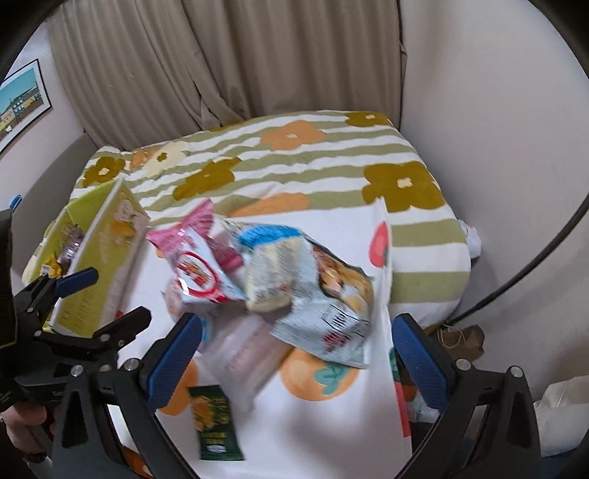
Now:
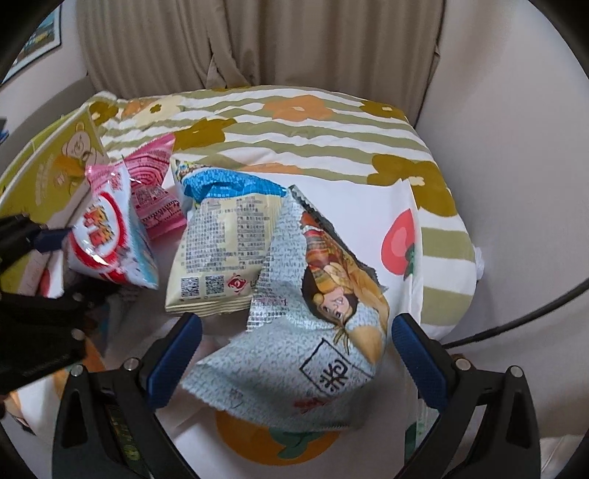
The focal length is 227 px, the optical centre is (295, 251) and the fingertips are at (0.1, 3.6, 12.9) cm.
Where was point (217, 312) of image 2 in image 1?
[274, 307]
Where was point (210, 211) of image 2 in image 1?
[262, 253]
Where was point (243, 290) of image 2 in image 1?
[288, 292]
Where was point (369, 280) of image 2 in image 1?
[356, 273]
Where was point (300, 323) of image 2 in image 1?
[320, 301]
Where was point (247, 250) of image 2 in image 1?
[286, 270]
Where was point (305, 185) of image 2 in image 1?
[311, 218]
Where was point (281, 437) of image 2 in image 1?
[322, 379]
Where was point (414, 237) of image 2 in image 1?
[387, 241]
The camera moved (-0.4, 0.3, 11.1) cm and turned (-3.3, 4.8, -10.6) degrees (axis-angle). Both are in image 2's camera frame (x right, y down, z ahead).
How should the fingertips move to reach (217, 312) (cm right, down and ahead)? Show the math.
Same point in image 1: (274, 307)
Lens distortion: too large to triangulate
Depth ~ 12.4 cm
Right of the camera ~ -4.6 cm
Down from the camera ~ 3.6 cm
Offset = (right, down, depth) - fingertips = (-4.6, 3.6, 12.4) - (0.1, 3.6, 12.9) = (-4.7, 0.0, -0.5) cm
Would closing now pinch that exact spot? maybe
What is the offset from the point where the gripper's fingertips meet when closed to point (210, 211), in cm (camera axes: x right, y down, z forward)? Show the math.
Same point in image 1: (262, 253)
Lens distortion: too large to triangulate
Depth ~ 12.5 cm
Right of the camera ~ -5.0 cm
Down from the camera ~ -2.4 cm
Offset = (right, down, depth) - fingertips = (-5.0, -2.4, 12.5) - (0.1, 3.6, 12.9) = (-5.1, -6.0, -0.4) cm
Would closing now pinch that exact spot? no
